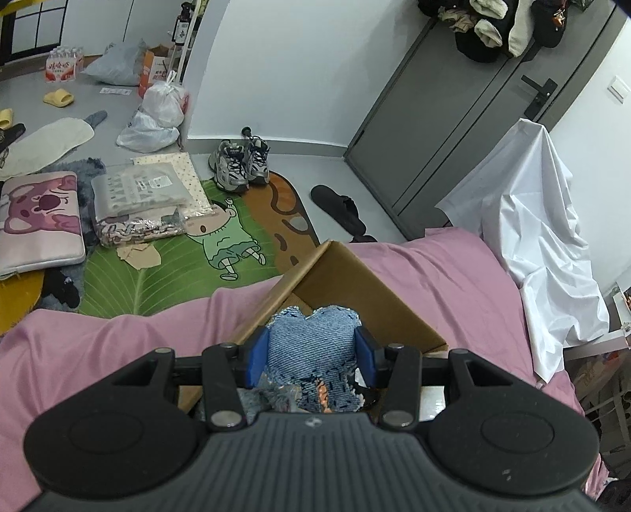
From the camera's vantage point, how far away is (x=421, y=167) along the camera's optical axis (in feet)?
4.17

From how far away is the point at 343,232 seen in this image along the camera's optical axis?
1192 mm

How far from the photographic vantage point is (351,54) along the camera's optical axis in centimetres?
104.5

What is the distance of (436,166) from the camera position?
1.21 m

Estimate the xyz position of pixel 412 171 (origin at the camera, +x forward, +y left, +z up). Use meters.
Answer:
(1.314, -0.480, 0.447)

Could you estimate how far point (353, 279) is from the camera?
269 millimetres

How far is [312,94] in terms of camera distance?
1161 mm

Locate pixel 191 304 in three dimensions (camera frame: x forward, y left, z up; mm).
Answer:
(282, 125, -42)

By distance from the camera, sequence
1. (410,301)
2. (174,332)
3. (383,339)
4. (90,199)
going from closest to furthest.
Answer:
(174,332)
(383,339)
(410,301)
(90,199)

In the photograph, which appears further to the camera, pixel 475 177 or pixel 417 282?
pixel 475 177

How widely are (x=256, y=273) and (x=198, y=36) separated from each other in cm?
95.0

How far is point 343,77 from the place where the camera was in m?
1.15

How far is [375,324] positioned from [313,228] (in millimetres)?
869

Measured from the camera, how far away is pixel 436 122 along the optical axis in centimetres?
115.1

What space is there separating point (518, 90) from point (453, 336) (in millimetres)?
1096

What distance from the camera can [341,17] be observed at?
856 millimetres

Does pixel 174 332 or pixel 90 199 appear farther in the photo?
pixel 90 199

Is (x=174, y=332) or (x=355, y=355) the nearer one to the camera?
(x=355, y=355)

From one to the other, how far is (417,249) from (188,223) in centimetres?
70.3

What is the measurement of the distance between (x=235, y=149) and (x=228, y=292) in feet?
2.92

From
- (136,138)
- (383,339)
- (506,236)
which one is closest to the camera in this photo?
(383,339)

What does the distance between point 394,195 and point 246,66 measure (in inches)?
36.50

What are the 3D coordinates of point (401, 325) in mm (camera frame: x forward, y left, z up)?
(269, -85, -59)
